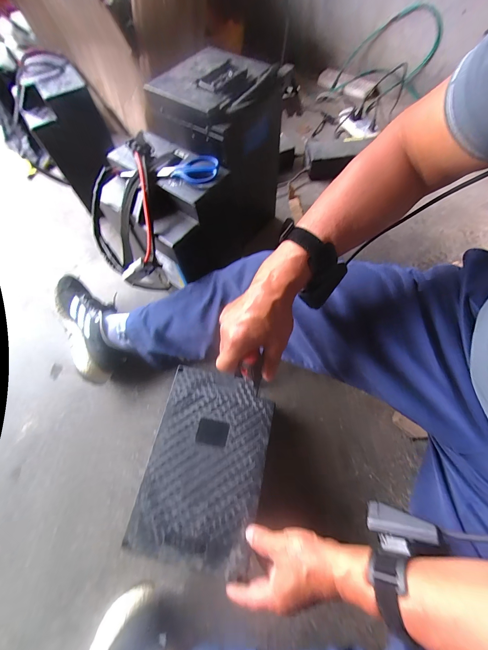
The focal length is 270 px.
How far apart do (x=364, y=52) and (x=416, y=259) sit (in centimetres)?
84.4

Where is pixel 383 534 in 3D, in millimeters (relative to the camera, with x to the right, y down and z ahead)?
(155, 234, 301)

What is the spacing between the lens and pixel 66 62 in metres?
0.634

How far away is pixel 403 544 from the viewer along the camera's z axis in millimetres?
282

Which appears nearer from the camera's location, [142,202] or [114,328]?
[142,202]

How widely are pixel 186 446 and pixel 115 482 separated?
236mm

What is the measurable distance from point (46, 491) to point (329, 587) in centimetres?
54.0

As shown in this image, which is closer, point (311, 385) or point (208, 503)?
point (208, 503)

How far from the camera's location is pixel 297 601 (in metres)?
0.292

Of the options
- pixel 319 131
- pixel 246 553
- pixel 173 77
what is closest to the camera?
pixel 246 553

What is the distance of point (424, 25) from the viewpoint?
839 mm

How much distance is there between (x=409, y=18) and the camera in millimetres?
850

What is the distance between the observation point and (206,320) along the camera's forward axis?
0.488 m

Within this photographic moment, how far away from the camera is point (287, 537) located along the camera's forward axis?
32.6cm

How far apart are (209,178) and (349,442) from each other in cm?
56.0

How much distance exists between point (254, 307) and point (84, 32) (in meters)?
1.028

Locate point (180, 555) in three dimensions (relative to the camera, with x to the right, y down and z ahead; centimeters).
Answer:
(-8.5, 31.0, 36.2)

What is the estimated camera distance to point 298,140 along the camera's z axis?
97.0cm

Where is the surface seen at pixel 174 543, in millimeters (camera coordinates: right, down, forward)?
(-95, 299, 369)

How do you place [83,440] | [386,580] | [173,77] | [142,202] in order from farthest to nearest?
[83,440] > [173,77] > [142,202] > [386,580]

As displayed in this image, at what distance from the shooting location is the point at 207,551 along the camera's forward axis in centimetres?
36.1

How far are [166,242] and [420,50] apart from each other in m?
1.128

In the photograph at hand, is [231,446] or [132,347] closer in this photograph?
[231,446]
